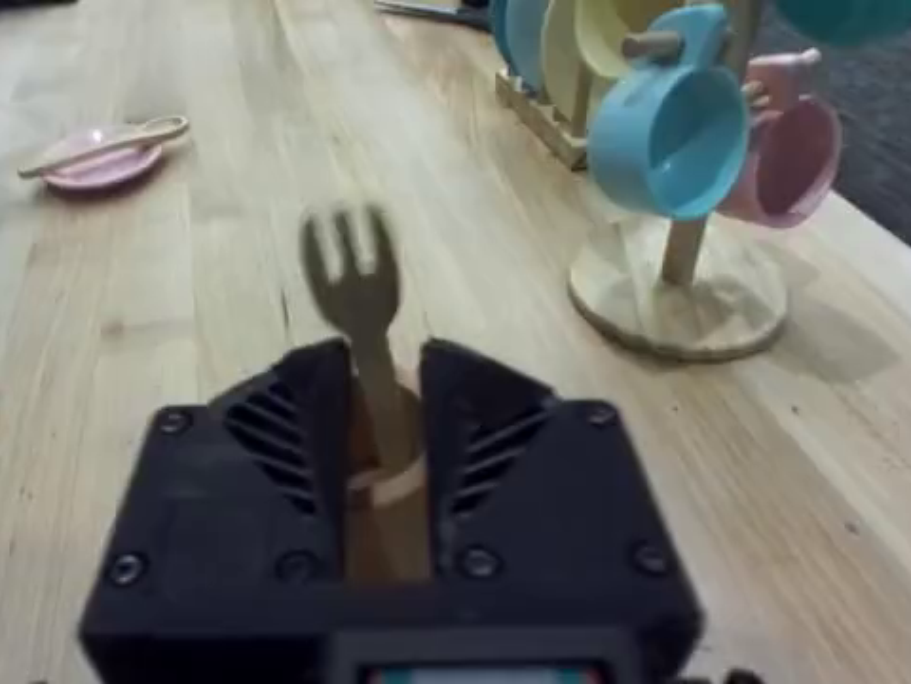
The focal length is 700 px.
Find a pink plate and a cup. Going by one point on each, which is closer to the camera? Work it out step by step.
Pink plate: at (122, 164), depth: about 45.5 cm
Cup: at (670, 122), depth: about 25.2 cm
Depths: 25.2 < 45.5
Closer: cup
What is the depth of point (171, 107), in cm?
52.9
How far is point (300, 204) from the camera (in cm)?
41.7
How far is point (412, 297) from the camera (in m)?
0.347
